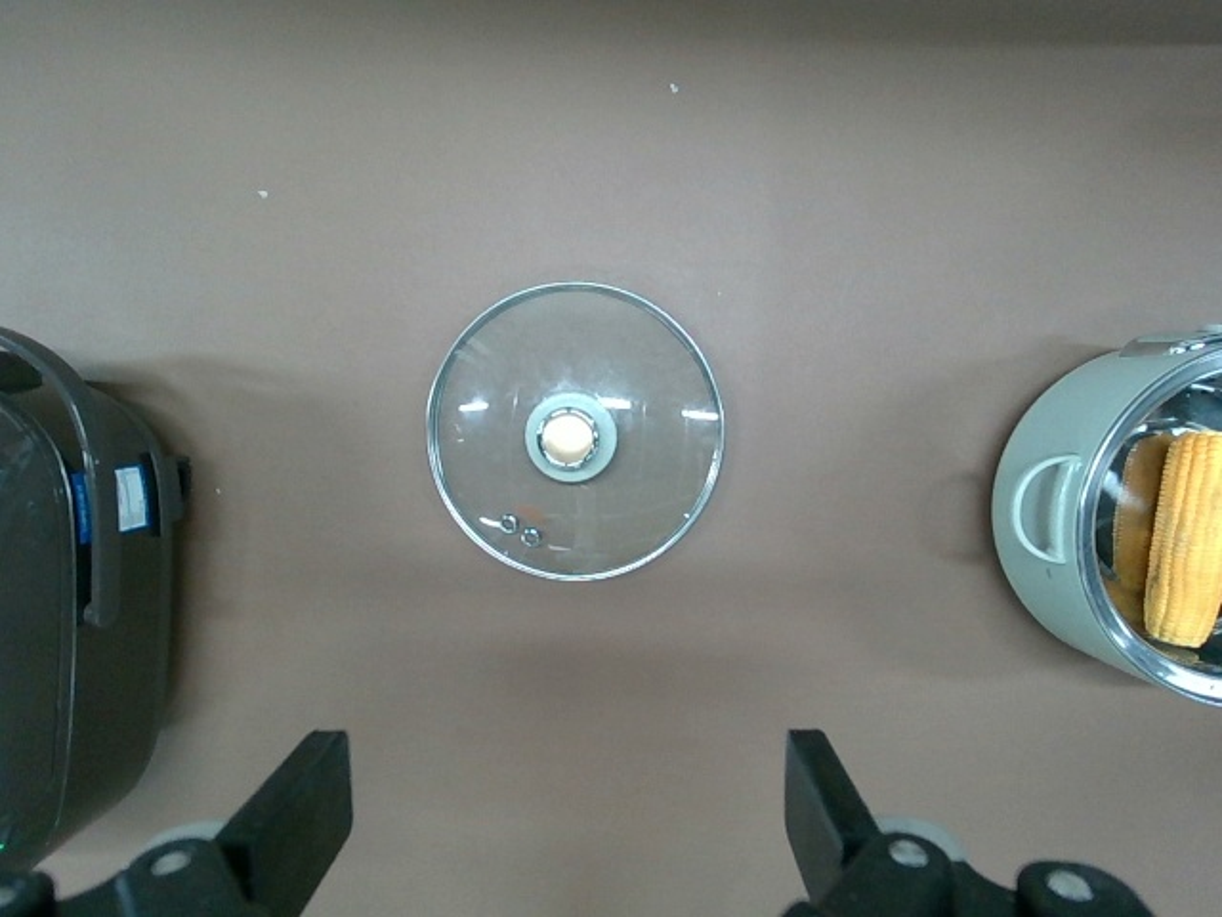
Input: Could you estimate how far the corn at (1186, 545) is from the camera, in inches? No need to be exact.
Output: ~20 inches
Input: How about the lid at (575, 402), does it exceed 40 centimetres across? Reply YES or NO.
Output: NO
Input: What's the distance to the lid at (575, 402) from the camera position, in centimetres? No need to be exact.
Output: ~57 centimetres
